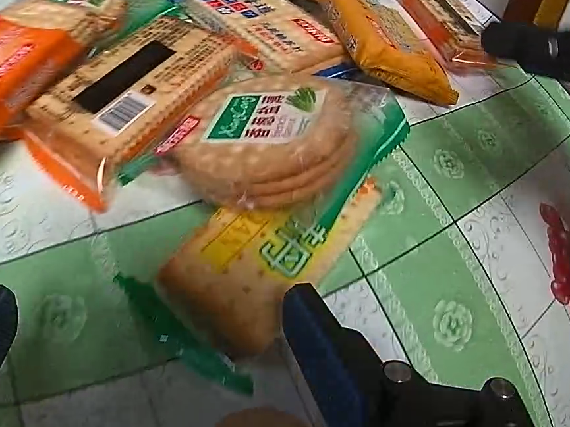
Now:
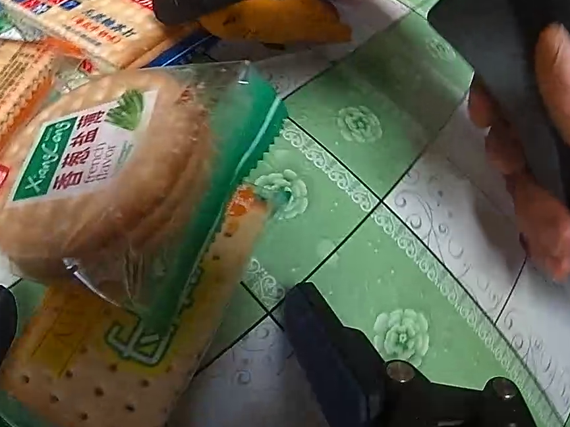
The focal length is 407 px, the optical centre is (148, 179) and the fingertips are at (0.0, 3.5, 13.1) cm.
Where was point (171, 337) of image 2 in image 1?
[306, 260]
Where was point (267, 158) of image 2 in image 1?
[380, 168]
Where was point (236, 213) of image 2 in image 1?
[362, 191]
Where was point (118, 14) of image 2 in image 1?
[288, 33]
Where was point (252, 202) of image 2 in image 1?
[373, 187]
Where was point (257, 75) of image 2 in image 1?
[393, 101]
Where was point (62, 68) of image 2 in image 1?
[235, 61]
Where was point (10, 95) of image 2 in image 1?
[200, 68]
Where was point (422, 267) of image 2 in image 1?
[475, 278]
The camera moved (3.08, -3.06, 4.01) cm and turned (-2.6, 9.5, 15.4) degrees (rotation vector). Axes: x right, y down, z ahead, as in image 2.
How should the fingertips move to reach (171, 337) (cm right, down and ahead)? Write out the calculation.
Match in image 1: (306, 260)
Lens distortion: large, but it has little effect on this depth
Corrected for the turn = (306, 260) rotated by (2.6, -9.5, -15.4) degrees = (245, 204)
Parallax in y = 204 - 337 = -133 px
Pixels from centre = 204 - 179 = 25 px
Depth = (focal length * move down - pixels from centre * move ahead) / parallax = (407 * (-3.06) - 25 * 4.01) / (-133) = (-1245.42 - 100.25) / (-133) = -1345.67 / (-133) = 10.1 cm
Right of the camera: about 0.6 cm
Down from the camera: about 4.2 cm
Offset = (right, down, depth) - fingertips = (0.6, 4.2, 10.1) - (0.0, 3.5, 13.1) = (0.6, 0.7, -3.0) cm
Between the fingers? maybe
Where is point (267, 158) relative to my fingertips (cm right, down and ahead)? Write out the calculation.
Match in image 1: (380, 168)
Lens distortion: too large to triangulate
Estimated depth: about 14.7 cm
Right of the camera = (x - centre x) * depth / focal length = (267 - 148) * 14.7 / 407 = 4.3 cm
Down from the camera = (y - centre y) * depth / focal length = (158 - 179) * 14.7 / 407 = -0.8 cm
Offset = (right, down, depth) - fingertips = (4.3, -0.8, 14.7) - (0.0, 3.5, 13.1) = (4.3, -4.3, 1.6) cm
Between the fingers? no
